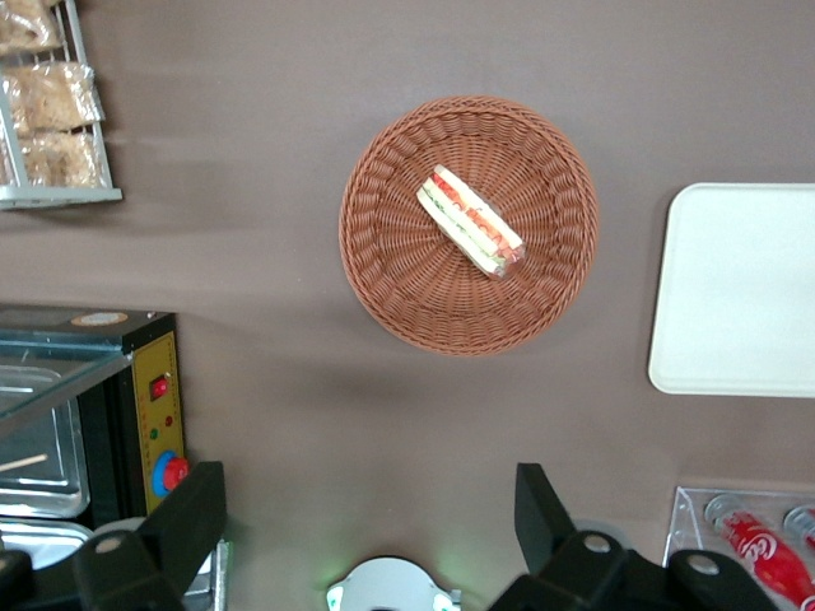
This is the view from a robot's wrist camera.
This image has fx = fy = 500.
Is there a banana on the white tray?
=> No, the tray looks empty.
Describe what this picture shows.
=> A wrapped sandwich sits in a round wicker basket on a grey-brown surface, surrounded by a white tray, a rack of packaged food, a black and yellow appliance, red-labelled bottles and black robot gripper parts.
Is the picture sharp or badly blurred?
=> Fairly sharp
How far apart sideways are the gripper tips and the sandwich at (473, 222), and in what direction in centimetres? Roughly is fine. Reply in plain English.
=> Best guess: 8cm to the right.
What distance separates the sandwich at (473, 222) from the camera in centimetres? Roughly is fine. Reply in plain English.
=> I'd say 51cm.
